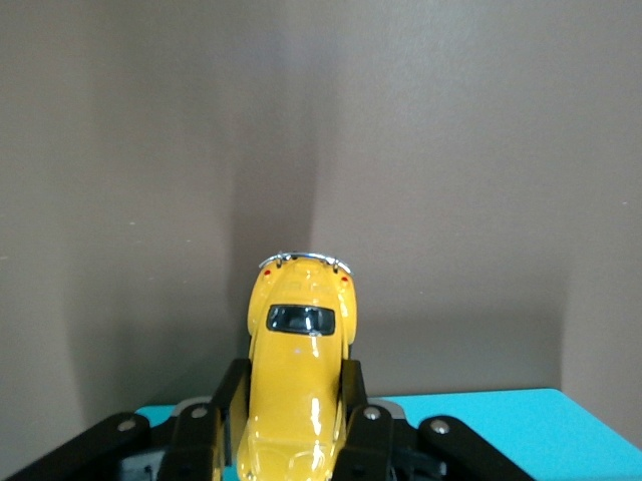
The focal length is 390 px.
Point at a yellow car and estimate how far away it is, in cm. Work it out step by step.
Pixel: (302, 313)
Edge pixels: (252, 364), (340, 371)
Apparent span = sqrt((340 - 252)**2 + (371 - 364)**2) = 88 px
Actual span ~ 3.4 cm
Depth = focal length * actual span / apparent span = 390 * 3.4 / 88 = 15.1 cm
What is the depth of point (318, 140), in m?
0.23
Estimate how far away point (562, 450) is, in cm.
19.8
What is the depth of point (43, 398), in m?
0.26
